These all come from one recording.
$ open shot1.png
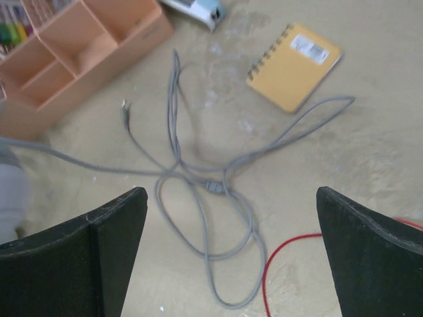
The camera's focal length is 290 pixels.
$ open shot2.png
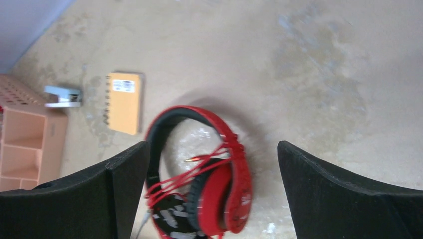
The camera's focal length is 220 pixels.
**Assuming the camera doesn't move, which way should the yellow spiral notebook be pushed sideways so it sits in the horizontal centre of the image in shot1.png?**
Left.

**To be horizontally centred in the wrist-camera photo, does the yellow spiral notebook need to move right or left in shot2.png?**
Right.

